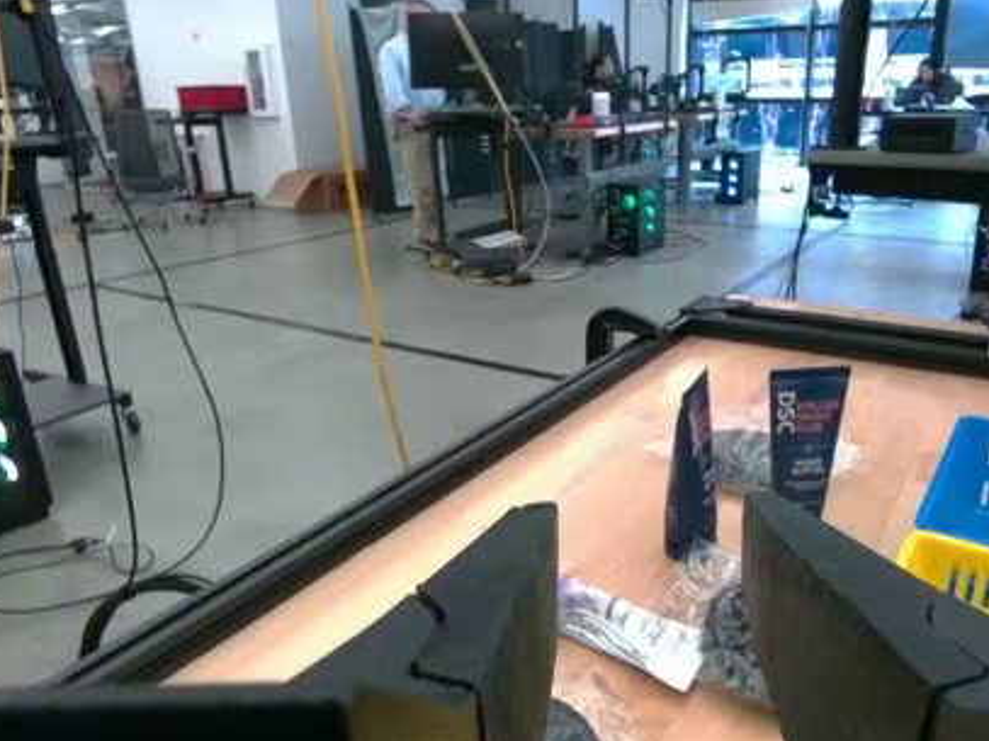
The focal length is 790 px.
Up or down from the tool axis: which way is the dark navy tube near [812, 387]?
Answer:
Shift down.
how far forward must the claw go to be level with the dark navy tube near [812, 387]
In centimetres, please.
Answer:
Close to 30.0 cm.
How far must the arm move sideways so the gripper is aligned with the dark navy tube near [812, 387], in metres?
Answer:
It comes to 0.118 m to the right.
